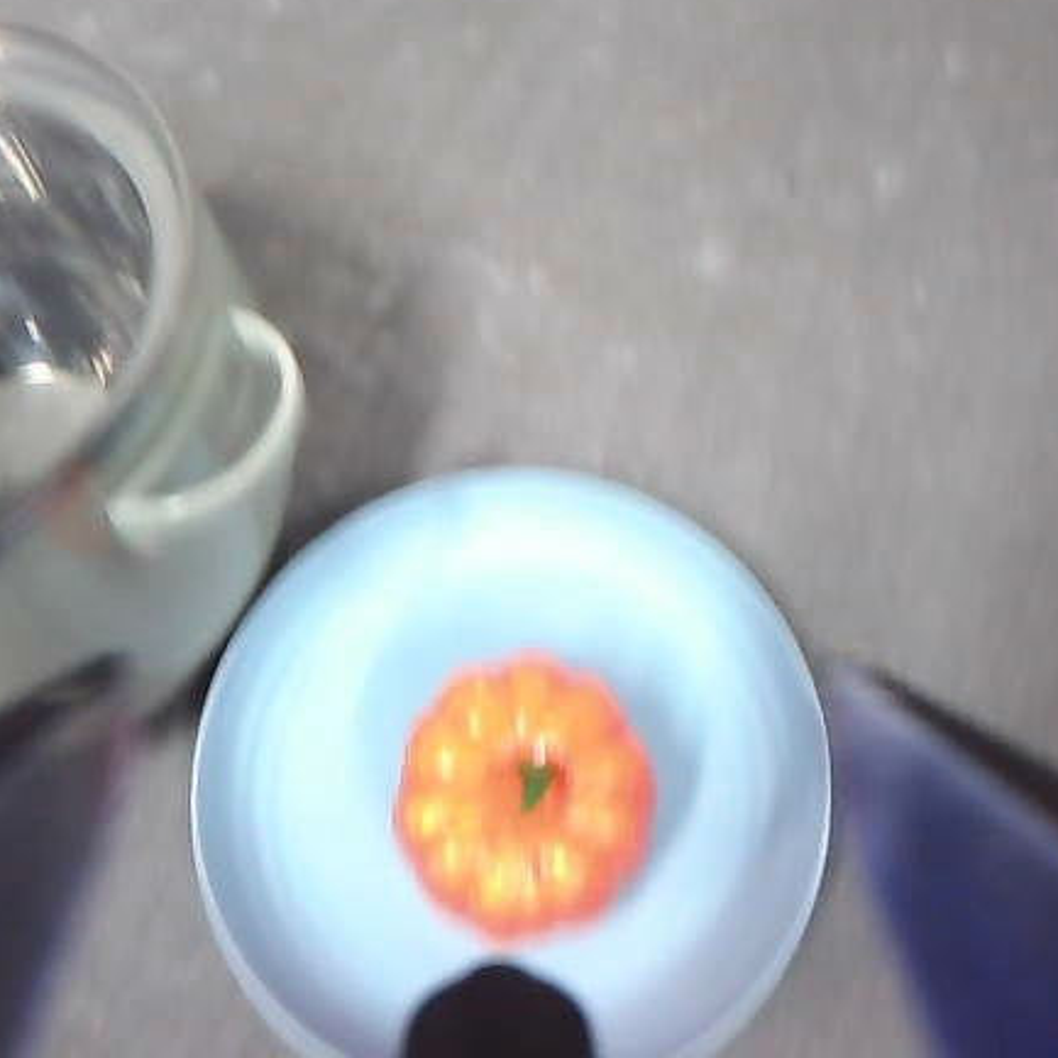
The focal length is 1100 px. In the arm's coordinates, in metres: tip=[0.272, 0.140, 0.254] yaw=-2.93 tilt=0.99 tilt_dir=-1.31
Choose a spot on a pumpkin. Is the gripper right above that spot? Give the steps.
Pumpkin: pixel (524, 797)
Spot straight below the gripper: (521, 1020)
Offset right in the image ~ 0.003 m
Offset up in the image ~ 0.046 m
Image right, in the arm's axes = (cos(yaw), sin(yaw)) = (cos(-2.93), sin(-2.93)) = (-0.978, -0.210)
Image up, in the arm's axes = (-sin(yaw), cos(yaw)) = (0.210, -0.978)
Move = offset right * image right + offset up * image up = 0.003 * (-0.978, -0.210) + 0.046 * (0.210, -0.978) = (0.007, -0.046) m
New position = tip + move = (0.272, 0.140) + (0.007, -0.046) = (0.279, 0.094) m
Length of the move = sqrt(0.007**2 + (-0.046)**2) = 0.047 m
Lined up (within 0.02 m)? 0.047 >= 0.02, so no
